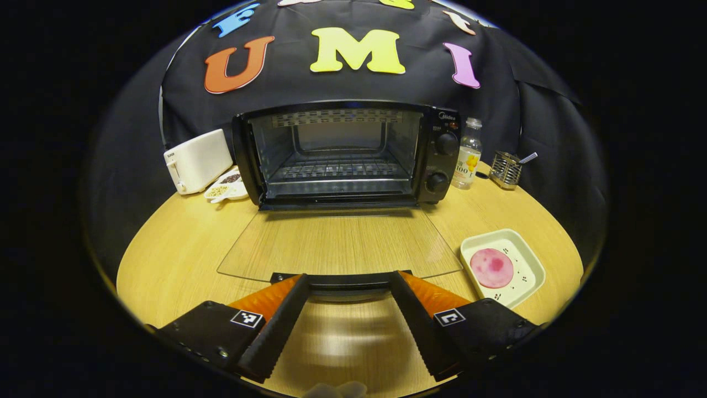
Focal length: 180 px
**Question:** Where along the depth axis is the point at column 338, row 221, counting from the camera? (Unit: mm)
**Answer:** 270 mm.

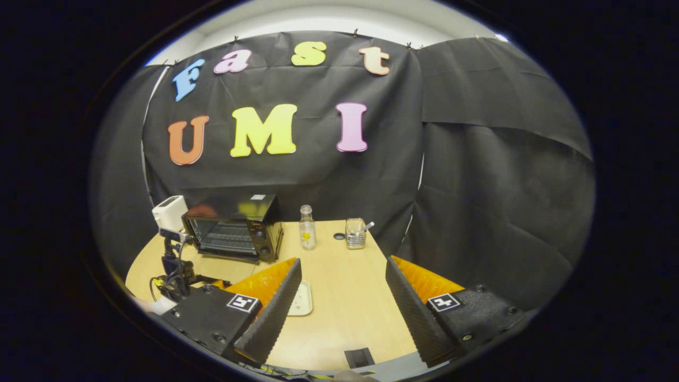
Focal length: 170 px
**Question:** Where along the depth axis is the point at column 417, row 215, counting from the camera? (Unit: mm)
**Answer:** 951 mm.

